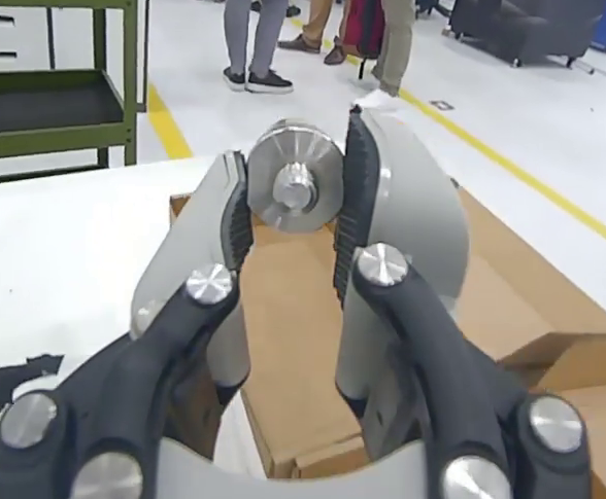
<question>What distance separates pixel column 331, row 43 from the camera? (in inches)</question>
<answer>Close to 119.5 in.</answer>
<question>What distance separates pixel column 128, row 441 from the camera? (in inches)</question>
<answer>Close to 2.7 in.</answer>
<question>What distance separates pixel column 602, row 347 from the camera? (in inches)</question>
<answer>Close to 17.7 in.</answer>
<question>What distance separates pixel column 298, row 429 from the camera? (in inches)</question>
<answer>Close to 18.0 in.</answer>
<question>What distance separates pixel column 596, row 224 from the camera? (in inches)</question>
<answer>Close to 70.8 in.</answer>
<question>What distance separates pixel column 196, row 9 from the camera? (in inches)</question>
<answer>Close to 127.3 in.</answer>
